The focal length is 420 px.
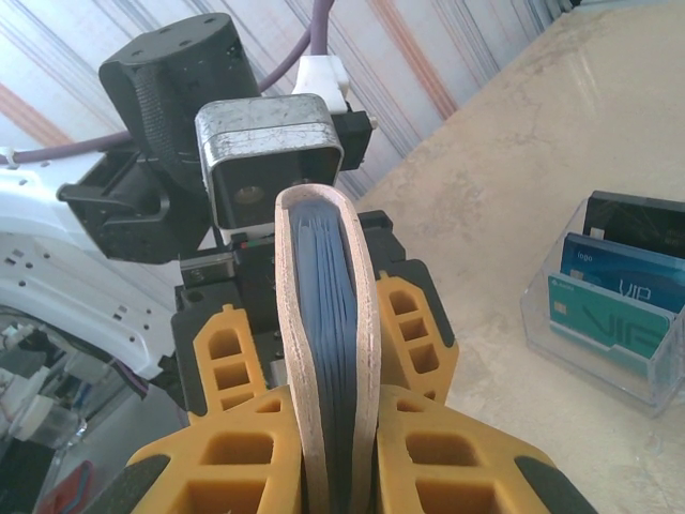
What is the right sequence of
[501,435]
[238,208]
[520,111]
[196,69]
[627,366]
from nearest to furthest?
[501,435], [238,208], [196,69], [627,366], [520,111]

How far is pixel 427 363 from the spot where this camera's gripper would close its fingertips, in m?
0.076

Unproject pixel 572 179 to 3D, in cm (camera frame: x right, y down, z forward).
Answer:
(25.1, -8.1, 45.2)

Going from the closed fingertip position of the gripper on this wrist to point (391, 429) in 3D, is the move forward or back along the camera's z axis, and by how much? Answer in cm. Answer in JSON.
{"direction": "back", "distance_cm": 2.2}

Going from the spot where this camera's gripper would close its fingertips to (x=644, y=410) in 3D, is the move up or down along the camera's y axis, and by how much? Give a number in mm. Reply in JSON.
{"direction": "down", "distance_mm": 70}

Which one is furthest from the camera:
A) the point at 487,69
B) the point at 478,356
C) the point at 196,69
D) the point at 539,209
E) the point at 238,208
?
the point at 487,69

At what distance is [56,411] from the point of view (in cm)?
87.1

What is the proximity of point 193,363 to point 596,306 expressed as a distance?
0.281 meters

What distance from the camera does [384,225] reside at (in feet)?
0.649

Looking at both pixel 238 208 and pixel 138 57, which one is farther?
pixel 138 57

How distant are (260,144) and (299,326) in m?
0.073

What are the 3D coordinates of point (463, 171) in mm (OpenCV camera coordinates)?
(174, -116, 592)

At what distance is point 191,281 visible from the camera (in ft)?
0.561

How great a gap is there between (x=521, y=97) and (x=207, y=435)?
67.4 cm

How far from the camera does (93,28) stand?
56.9 centimetres

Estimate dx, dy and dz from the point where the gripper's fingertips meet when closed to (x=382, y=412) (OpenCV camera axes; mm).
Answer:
(7, -5, -16)

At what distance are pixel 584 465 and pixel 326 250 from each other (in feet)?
0.961

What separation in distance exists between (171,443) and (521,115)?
2.088 ft

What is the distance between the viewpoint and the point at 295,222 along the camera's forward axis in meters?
0.091

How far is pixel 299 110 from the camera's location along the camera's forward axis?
0.135 metres

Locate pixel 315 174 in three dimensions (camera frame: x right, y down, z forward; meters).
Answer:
(-0.008, -0.028, 0.145)

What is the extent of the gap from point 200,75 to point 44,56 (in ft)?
1.785

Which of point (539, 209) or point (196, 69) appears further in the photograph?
point (539, 209)

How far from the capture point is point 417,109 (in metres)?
0.769

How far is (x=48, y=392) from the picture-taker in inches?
40.34

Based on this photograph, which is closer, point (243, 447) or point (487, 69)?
point (243, 447)

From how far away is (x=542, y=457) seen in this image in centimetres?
6.4
